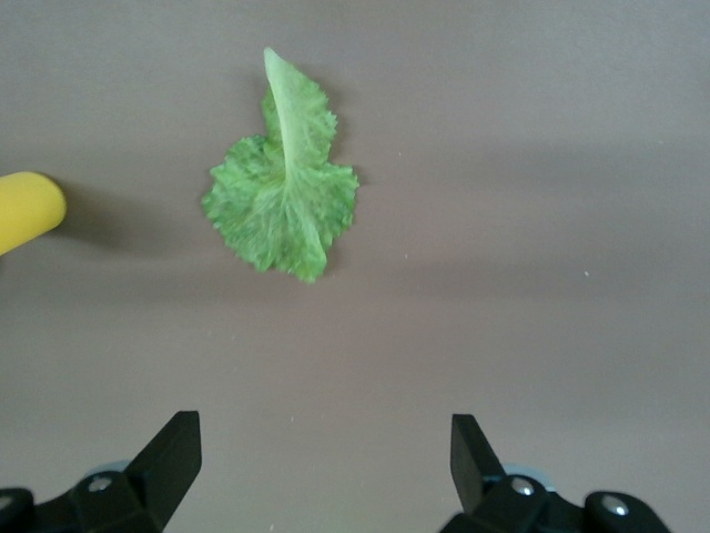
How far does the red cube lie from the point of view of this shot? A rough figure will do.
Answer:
This photo doesn't show any red cube.
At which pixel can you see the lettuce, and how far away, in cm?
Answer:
(283, 189), 33 centimetres
